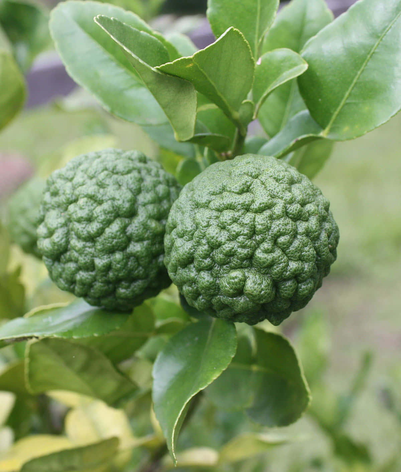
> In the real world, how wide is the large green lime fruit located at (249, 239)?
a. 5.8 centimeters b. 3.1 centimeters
a.
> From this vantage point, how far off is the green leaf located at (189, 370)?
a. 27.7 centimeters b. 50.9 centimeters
a.
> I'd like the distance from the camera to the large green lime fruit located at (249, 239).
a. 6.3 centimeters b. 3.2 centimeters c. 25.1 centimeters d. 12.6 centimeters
c.
